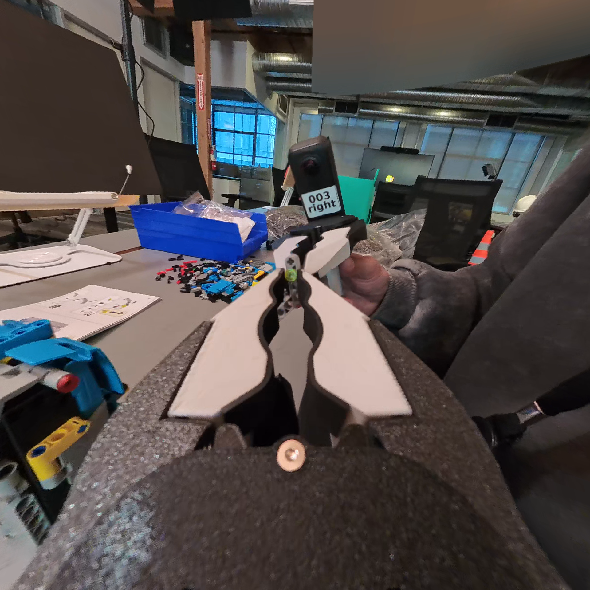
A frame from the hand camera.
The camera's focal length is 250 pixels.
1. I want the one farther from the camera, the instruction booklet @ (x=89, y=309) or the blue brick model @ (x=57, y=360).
The instruction booklet
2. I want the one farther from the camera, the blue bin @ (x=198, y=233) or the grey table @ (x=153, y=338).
The blue bin
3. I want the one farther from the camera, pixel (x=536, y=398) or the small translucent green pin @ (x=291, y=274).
Pixel (x=536, y=398)
